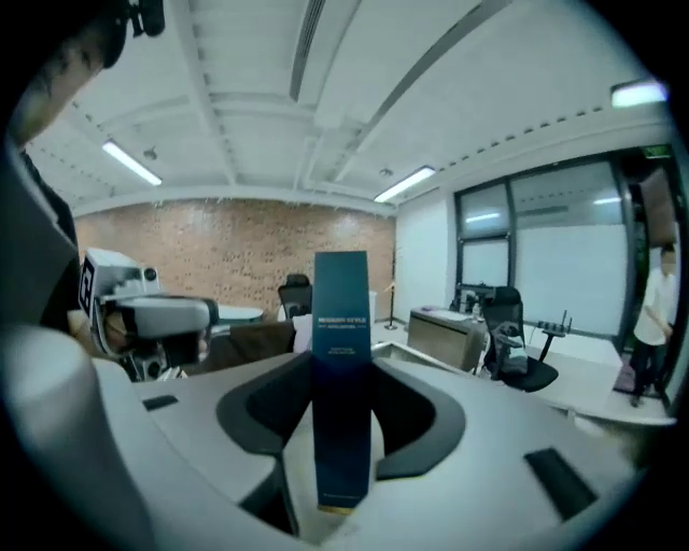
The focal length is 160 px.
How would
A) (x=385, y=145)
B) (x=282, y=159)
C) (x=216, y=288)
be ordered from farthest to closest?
(x=216, y=288) > (x=282, y=159) > (x=385, y=145)

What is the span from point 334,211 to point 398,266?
191.5 cm

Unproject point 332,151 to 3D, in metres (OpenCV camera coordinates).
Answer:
(-0.163, -1.780, 2.018)

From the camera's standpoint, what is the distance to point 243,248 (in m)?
2.81

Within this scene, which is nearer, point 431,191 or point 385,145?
point 385,145

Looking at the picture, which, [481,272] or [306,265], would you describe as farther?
[306,265]

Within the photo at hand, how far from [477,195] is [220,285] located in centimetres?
497.1

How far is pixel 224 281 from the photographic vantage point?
8.872 ft

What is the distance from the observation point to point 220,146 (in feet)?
5.09

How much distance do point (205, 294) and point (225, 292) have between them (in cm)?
42.5

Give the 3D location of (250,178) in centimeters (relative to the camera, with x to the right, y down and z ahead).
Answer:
(-182.7, -188.9, 266.3)

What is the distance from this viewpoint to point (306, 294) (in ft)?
7.87

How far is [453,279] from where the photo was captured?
2.58 m

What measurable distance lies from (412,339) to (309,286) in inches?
64.29

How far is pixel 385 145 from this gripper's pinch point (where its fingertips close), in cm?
266.2

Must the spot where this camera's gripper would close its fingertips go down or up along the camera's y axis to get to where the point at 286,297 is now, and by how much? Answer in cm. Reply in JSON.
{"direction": "down", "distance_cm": 28.0}

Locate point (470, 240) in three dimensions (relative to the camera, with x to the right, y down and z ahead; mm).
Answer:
(2224, -587, 2377)

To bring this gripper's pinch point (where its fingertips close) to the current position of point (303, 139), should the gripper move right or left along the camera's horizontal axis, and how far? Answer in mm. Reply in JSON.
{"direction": "left", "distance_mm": 547}

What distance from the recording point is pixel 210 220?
8.301ft

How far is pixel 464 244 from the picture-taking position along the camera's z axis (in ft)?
8.18

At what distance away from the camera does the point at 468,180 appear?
6.930 feet

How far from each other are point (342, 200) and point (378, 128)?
1931mm

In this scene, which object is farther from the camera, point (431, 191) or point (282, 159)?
point (431, 191)

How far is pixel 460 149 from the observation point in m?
1.68

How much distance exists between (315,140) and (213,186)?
93.60 inches

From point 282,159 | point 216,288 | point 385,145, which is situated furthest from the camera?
point 216,288

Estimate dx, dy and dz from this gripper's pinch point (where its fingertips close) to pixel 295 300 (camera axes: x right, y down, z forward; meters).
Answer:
(-0.687, 0.334, 2.178)
